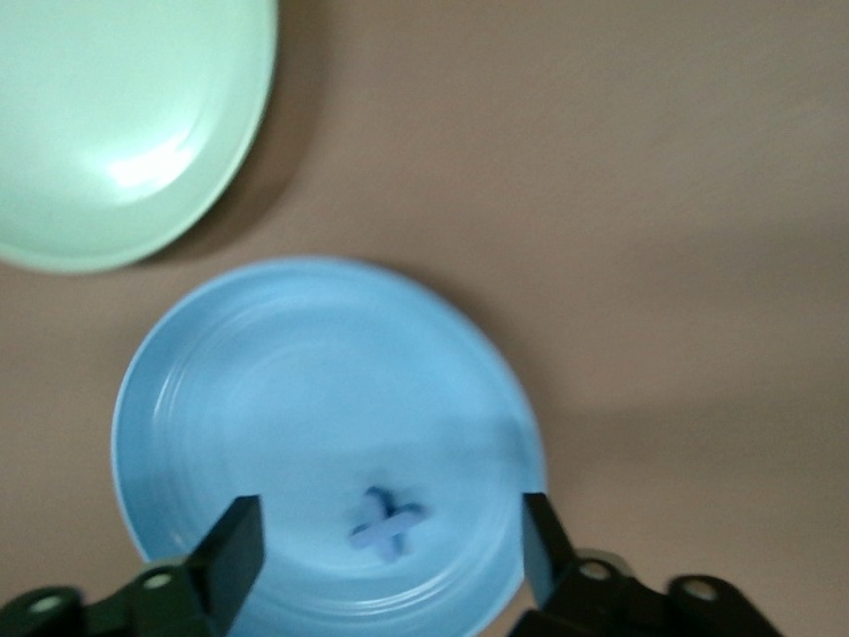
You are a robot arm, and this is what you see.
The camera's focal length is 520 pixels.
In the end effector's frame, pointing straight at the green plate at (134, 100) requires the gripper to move up.
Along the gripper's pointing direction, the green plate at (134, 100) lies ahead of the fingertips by 8.7 centimeters.
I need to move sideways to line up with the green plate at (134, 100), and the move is 12.2 centimeters left.
